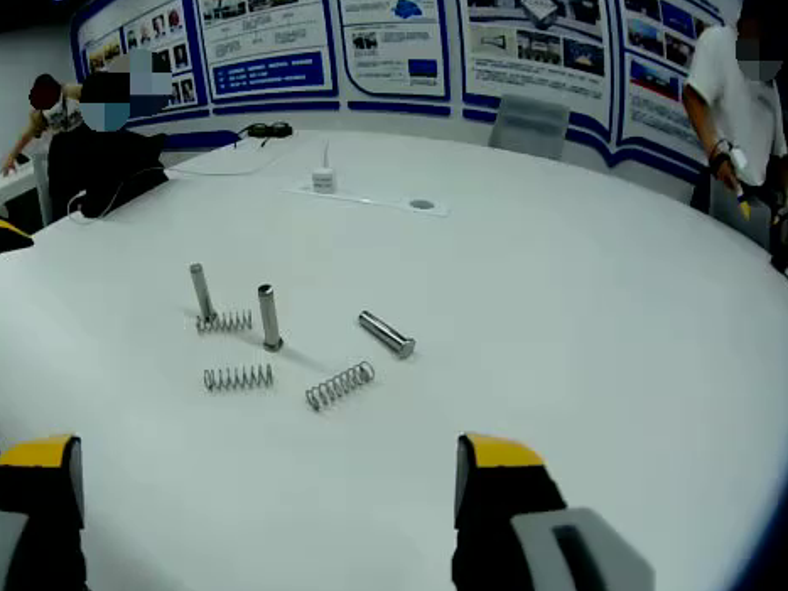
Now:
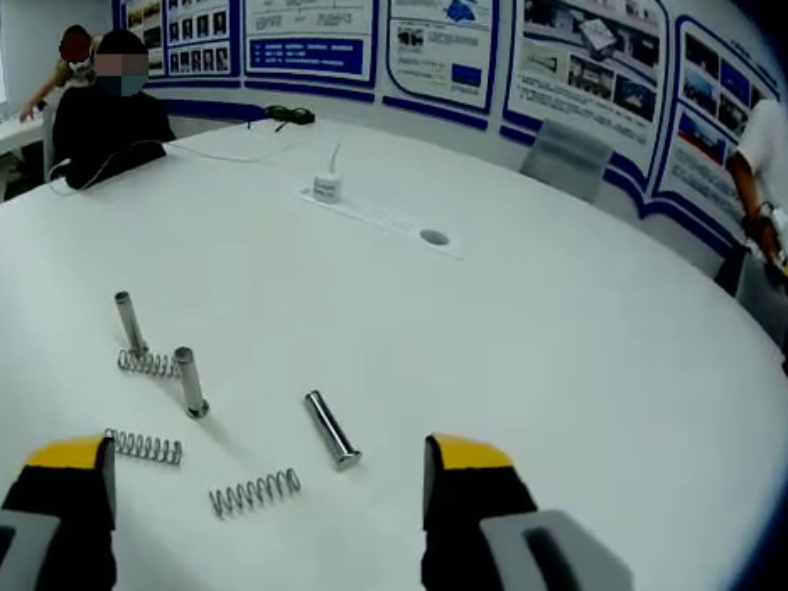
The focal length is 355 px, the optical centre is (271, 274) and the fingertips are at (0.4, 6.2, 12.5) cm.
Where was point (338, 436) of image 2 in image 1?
[393, 334]
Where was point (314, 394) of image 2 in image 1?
[364, 313]
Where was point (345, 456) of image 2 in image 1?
[402, 345]
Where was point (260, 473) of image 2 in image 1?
[341, 370]
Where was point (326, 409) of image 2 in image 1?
[377, 320]
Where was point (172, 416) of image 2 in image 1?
[254, 353]
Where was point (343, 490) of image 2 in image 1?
[406, 373]
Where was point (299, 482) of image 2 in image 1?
[372, 370]
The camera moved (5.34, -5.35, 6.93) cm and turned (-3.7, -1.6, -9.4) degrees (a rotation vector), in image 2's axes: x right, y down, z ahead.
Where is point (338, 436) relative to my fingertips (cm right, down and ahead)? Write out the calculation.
In image 1: (393, 334)
Lens distortion: too large to triangulate
Estimated depth ≈ 20.1 cm
Right of the camera ≈ 4.2 cm
Down from the camera ≈ 10.1 cm
From the fingertips = (right, down, depth) − fingertips = (4.2, 10.1, 20.1) − (0.4, 6.2, 12.5) = (3.8, 3.9, 7.6) cm
Is that point where the fingertips would close? no
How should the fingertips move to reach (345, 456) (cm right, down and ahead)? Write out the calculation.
In image 1: (402, 345)
Lens distortion: too large to triangulate
Estimated depth ≈ 18.9 cm
Right of the camera ≈ 4.4 cm
Down from the camera ≈ 10.9 cm
From the fingertips = (right, down, depth) − fingertips = (4.4, 10.9, 18.9) − (0.4, 6.2, 12.5) = (4.0, 4.7, 6.4) cm
Is that point where the fingertips would close? no
